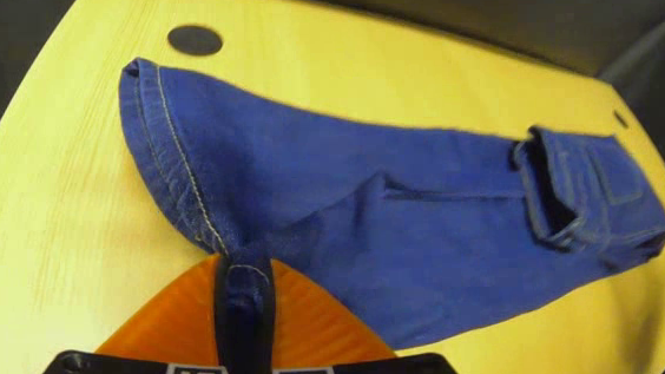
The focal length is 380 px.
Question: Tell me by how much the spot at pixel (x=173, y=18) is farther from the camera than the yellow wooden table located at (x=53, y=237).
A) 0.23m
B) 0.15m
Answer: B)

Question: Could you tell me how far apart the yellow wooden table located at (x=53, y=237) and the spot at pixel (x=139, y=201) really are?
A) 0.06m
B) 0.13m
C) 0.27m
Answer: A)

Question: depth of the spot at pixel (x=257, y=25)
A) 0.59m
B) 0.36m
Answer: B)

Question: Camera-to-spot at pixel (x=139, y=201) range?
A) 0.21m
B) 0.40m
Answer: A)

